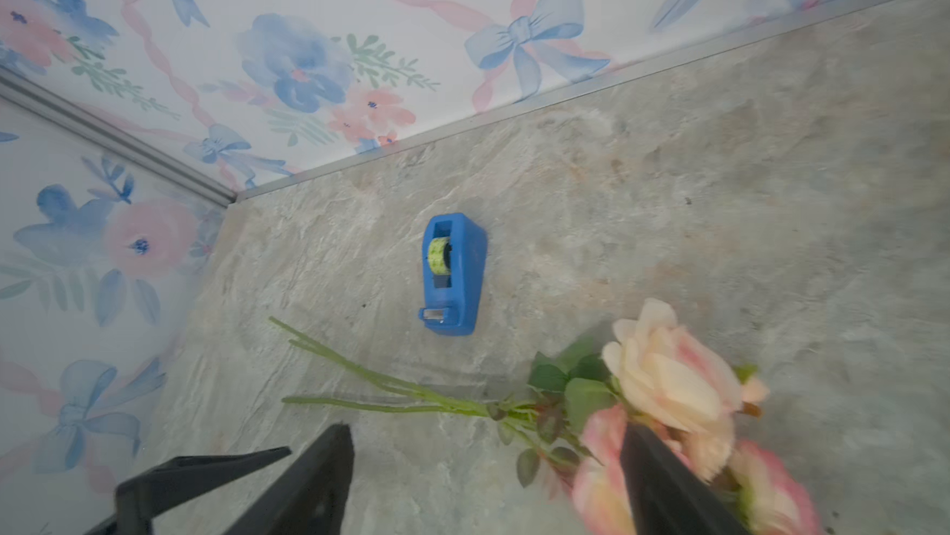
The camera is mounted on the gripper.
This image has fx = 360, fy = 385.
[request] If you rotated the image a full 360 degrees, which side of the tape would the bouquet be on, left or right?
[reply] Right.
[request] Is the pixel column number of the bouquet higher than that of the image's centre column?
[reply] Yes.
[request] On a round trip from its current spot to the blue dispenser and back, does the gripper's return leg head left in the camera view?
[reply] No.
